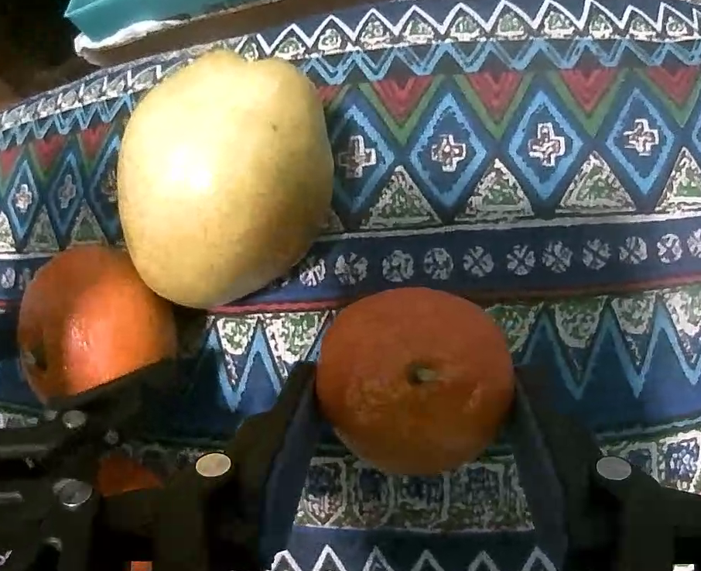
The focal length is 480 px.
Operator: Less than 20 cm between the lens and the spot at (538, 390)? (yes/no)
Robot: Yes
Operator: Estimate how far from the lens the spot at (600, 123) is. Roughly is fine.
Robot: 15 cm
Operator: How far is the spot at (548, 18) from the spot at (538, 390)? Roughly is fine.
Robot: 14 cm
